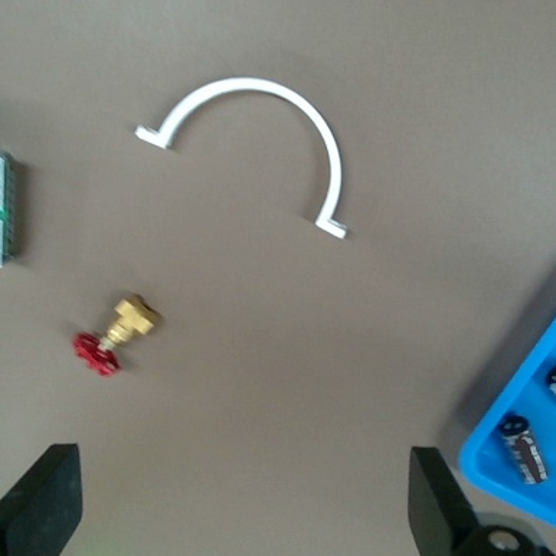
<question>From the camera's view, which side of the white curved bracket faces away from the capacitor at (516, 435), left or right, so a sideways reach there won't hit the capacitor?
(a) left
(b) right</question>
<answer>(a) left</answer>
<question>If a loop walks image rows from top to bottom, which of the capacitor or the white curved bracket does it hit first?
(a) the white curved bracket
(b) the capacitor</question>
<answer>(a) the white curved bracket</answer>
<question>If a finger tracing straight across the picture must touch the white curved bracket before the capacitor, does it start from the right or left?
(a) left
(b) right</question>
<answer>(a) left</answer>
